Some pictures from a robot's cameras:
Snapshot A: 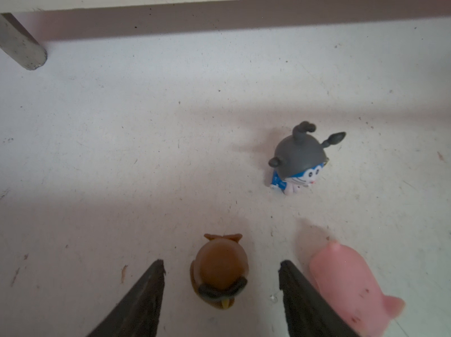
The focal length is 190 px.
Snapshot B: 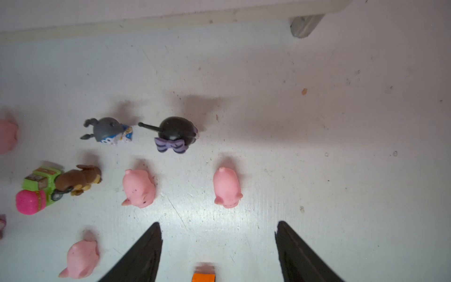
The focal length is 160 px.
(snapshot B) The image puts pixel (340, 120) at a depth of 8 inches.
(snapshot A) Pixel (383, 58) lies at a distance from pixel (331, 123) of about 4 inches.
